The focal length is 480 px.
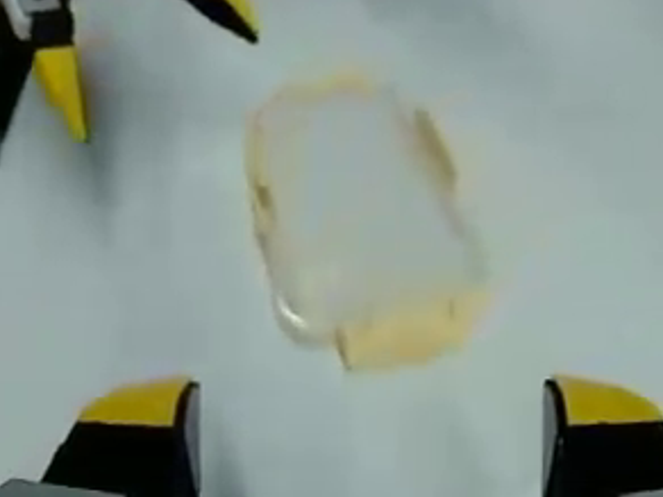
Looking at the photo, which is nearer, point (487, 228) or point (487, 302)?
point (487, 302)

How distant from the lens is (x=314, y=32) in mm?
382

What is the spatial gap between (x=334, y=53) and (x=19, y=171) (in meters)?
0.259

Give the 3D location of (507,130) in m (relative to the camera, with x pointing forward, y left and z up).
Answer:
(0.312, -0.123, 0.080)

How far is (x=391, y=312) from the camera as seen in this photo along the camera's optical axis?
228 millimetres

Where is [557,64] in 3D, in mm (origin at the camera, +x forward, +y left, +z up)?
(371, -202, 158)

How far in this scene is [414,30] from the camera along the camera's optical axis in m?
0.391

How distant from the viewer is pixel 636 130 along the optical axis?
0.319 metres

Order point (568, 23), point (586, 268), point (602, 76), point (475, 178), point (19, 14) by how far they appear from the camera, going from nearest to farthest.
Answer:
point (19, 14) < point (586, 268) < point (475, 178) < point (602, 76) < point (568, 23)

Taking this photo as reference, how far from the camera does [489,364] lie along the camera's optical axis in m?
0.213

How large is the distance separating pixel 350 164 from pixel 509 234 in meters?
0.103

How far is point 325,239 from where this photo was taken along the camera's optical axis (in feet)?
0.829

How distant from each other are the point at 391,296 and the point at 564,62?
29.5cm

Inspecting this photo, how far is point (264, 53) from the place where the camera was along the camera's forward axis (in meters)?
0.360

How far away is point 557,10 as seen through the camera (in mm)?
444

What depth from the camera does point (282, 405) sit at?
0.201 metres

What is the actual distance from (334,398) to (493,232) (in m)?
0.128

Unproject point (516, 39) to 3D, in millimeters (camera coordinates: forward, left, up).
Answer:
(393, -173, 191)

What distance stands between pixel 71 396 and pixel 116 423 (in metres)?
0.133

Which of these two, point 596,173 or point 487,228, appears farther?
point 596,173

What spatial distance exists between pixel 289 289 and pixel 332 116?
135 mm

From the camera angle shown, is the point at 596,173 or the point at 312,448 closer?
the point at 312,448

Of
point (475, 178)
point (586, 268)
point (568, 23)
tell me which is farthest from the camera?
point (568, 23)
